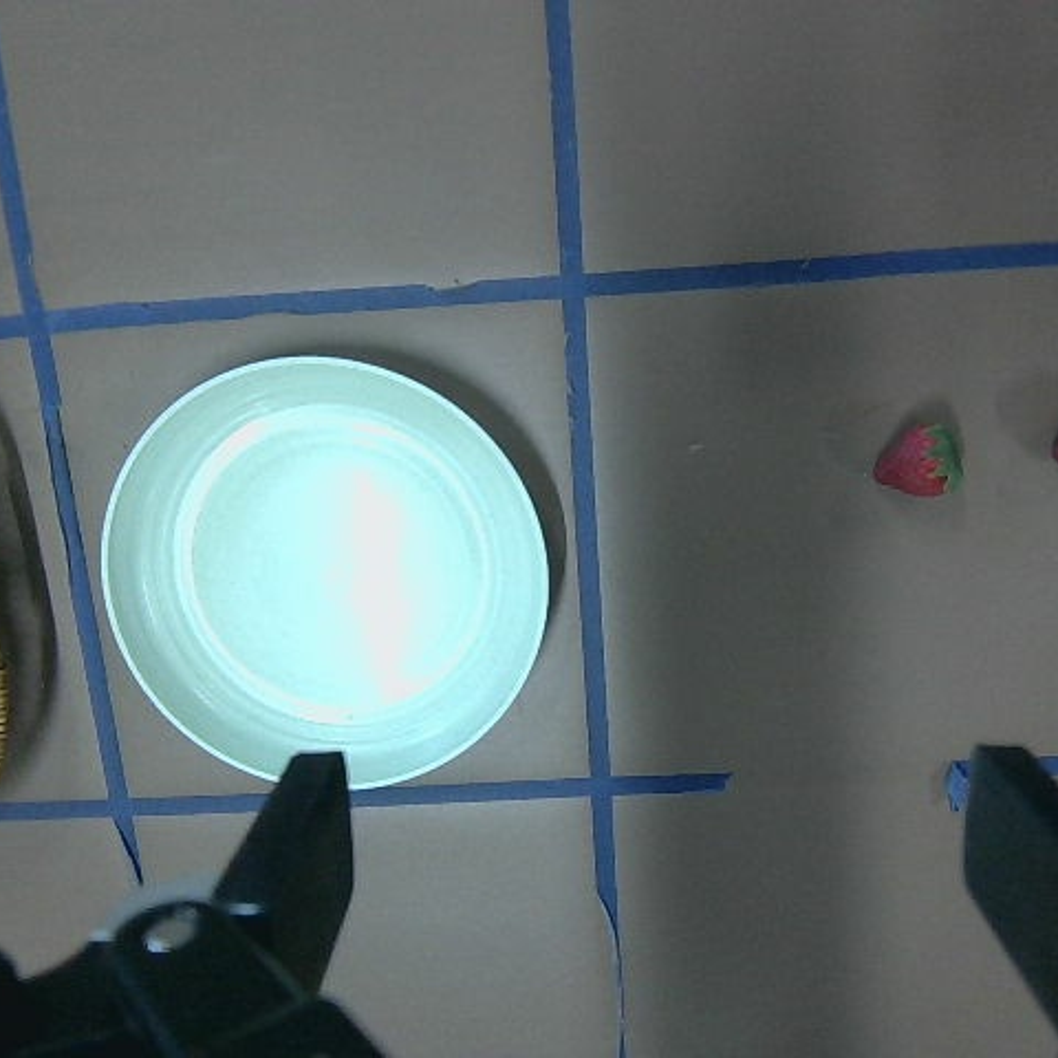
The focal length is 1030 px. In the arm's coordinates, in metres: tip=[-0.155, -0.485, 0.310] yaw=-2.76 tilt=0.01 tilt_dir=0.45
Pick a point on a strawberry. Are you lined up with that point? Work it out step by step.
Strawberry: pixel (920, 463)
Where the gripper would land: (630, 470)
Gap right in the picture ≈ 0.120 m
Gap up in the picture ≈ 0.006 m
Picture right, in the arm's axes = (cos(yaw), sin(yaw)) = (cos(-2.76), sin(-2.76)) = (-0.928, -0.372)
Picture up, in the arm's axes = (-sin(yaw), cos(yaw)) = (0.372, -0.928)
Move = gap right × picture right + gap up × picture up = 0.120 × (-0.928, -0.372) + 0.006 × (0.372, -0.928) = (-0.109, -0.050) m
Target = tip + move = (-0.155, -0.485) + (-0.109, -0.050) = (-0.264, -0.535) m
Distance to move = √((-0.109)² + (-0.050)²) = 0.120 m
Lined up (within 0.02 m)? 0.120 ≥ 0.02, so no
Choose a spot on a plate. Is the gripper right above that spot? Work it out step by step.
Plate: pixel (327, 571)
Where the gripper would land: (630, 470)
Gap right in the picture ≈ -0.138 m
Gap up in the picture ≈ -0.045 m
Picture right, in the arm's axes = (cos(yaw), sin(yaw)) = (cos(-2.76), sin(-2.76)) = (-0.928, -0.372)
Picture up, in the arm's axes = (-sin(yaw), cos(yaw)) = (0.372, -0.928)
Move = gap right × picture right + gap up × picture up = -0.138 × (-0.928, -0.372) + (-0.045) × (0.372, -0.928) = (0.111, 0.093) m
Target = tip + move = (-0.155, -0.485) + (0.111, 0.093) = (-0.044, -0.392) m
Distance to move = √(0.111² + 0.093²) = 0.145 m
Lined up (within 0.02 m)? 0.145 ≥ 0.02, so no
